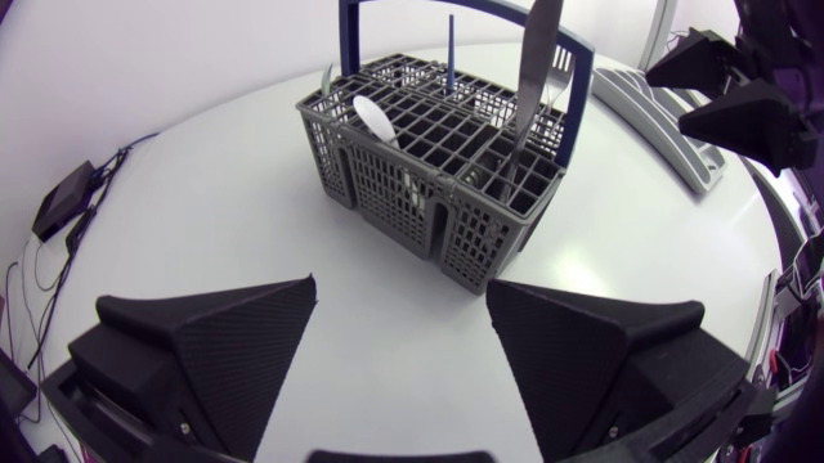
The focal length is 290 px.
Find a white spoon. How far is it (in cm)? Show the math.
Location: (370, 113)
Endpoints: (354, 98), (397, 141)
Span in pixels = sqrt((397 - 354)**2 + (141 - 98)**2) = 61 px
Physical span ~ 4.5 cm
Depth = focal length * physical span / span in pixels = 290 * 4.5 / 61 = 21.4 cm
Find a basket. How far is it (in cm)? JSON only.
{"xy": [425, 188], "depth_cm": 20.3}
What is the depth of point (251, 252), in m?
0.282
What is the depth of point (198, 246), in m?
0.286
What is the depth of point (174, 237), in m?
0.294
